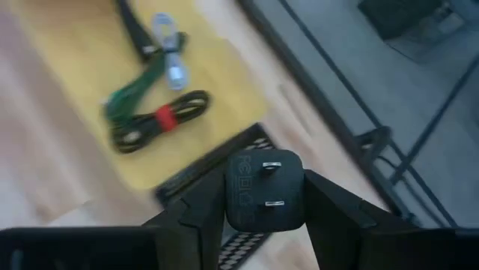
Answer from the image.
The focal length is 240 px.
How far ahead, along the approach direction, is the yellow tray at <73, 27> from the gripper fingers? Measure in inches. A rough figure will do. That'd be 10 in.
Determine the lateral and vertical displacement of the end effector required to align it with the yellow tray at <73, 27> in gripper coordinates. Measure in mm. It's 226 mm left and 79 mm up in the gripper's frame.
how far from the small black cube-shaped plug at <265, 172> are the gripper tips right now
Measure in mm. 18 mm, roughly.
